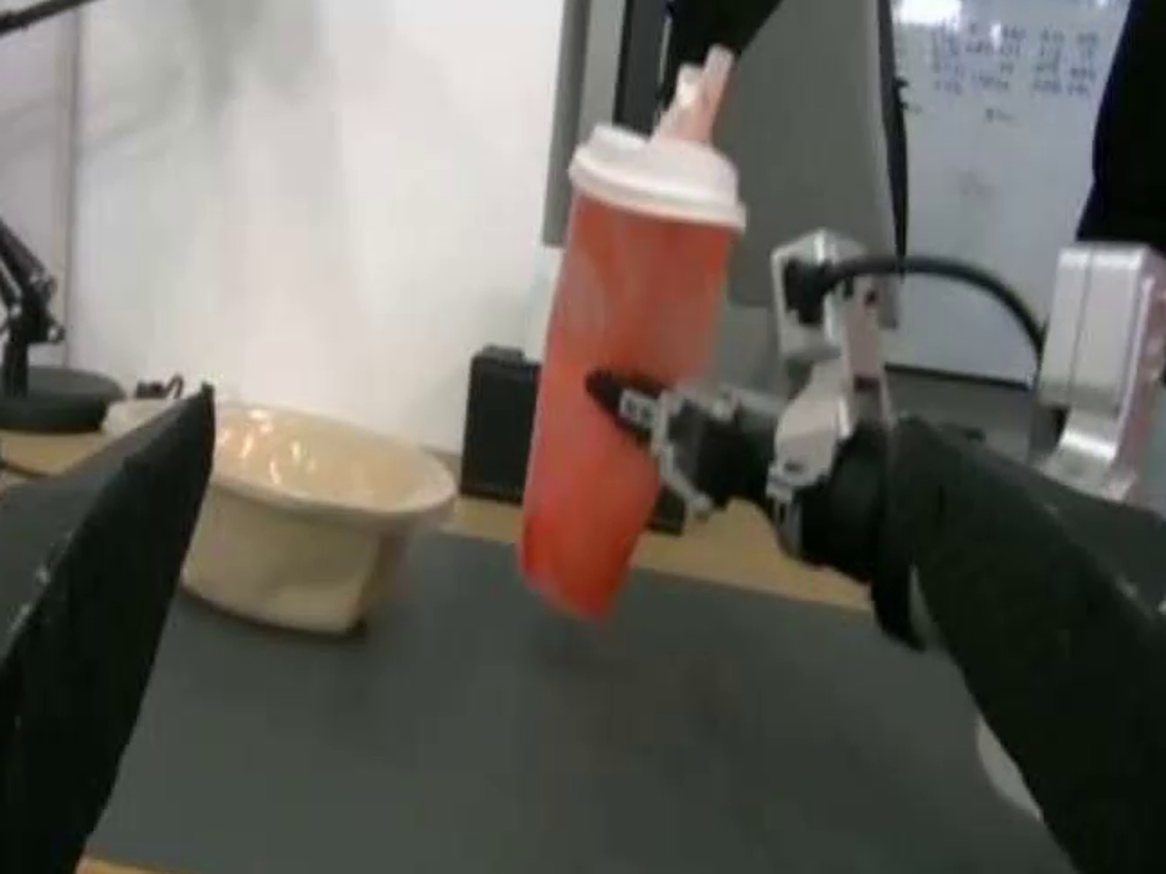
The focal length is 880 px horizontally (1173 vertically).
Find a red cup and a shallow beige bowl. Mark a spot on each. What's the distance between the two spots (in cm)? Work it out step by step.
Red cup: pixel (659, 214), depth: about 43.1 cm
Shallow beige bowl: pixel (317, 502), depth: about 42.4 cm
Difference in the image plane: about 19.8 cm
Depth difference = 43.1 - 42.4 = 0.7 cm
Distance = sqrt(difference in the image plane^2 + depth difference^2) = sqrt(19.8^2 + 0.7^2) = 19.8 cm
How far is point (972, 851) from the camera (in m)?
0.367
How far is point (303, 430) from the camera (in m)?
0.564
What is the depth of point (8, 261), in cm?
80.1
